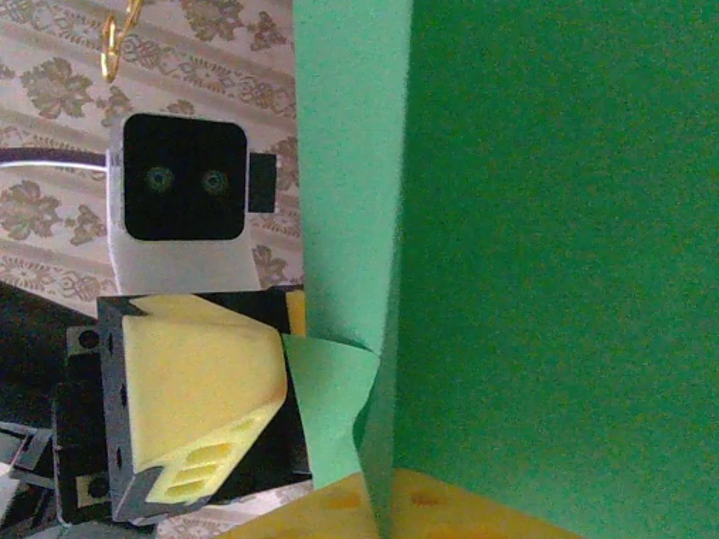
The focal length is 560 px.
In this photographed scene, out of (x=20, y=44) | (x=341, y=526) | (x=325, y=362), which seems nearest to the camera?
(x=341, y=526)

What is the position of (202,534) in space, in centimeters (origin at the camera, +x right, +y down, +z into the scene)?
(-19.8, 33.2, 68.8)

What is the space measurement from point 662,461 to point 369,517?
0.10 m

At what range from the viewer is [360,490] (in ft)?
0.27

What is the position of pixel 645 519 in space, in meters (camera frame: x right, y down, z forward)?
(0.071, 0.062, 0.131)

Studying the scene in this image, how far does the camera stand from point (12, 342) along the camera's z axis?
0.714 ft

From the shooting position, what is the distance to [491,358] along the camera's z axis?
0.12 meters

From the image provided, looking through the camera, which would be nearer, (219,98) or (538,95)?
(538,95)

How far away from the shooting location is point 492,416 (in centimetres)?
12.6

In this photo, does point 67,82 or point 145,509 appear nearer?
point 145,509

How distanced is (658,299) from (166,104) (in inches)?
25.40

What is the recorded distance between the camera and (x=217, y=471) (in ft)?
0.44

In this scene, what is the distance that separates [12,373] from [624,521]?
21.7 cm

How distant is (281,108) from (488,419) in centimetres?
63.1

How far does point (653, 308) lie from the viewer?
0.13 metres

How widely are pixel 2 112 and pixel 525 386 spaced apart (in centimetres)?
68.8

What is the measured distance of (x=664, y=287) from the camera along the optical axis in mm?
131

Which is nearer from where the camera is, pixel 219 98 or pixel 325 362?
pixel 325 362

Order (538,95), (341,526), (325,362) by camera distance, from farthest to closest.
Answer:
(325,362), (538,95), (341,526)

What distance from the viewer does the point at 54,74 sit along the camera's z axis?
634 millimetres

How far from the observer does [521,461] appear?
0.13 meters

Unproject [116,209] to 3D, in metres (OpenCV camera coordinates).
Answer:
(-0.080, -0.020, 0.185)

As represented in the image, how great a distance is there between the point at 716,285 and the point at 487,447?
70 millimetres
